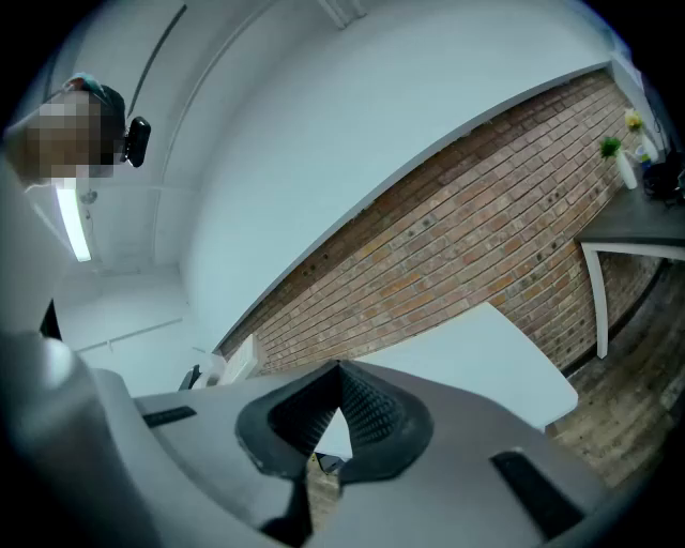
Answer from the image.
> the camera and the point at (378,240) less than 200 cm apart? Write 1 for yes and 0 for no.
1
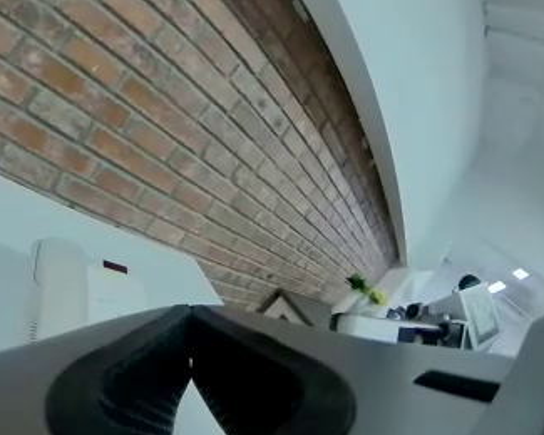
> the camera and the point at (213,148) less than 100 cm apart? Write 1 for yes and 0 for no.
1
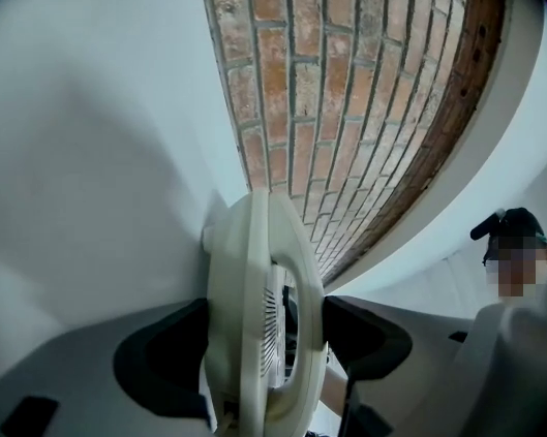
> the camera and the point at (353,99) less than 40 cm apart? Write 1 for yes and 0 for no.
1
